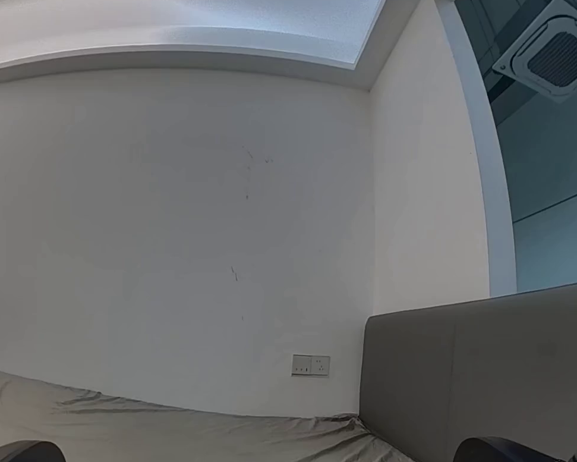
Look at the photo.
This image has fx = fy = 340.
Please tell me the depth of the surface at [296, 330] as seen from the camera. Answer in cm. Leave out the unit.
150.5
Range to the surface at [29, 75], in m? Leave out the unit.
1.700
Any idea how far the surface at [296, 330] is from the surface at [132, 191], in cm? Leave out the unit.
106.5
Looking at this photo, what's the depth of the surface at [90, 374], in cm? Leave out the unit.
129.3
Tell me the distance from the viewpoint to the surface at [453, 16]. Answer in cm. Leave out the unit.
116.1
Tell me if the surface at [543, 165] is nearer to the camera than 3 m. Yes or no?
no
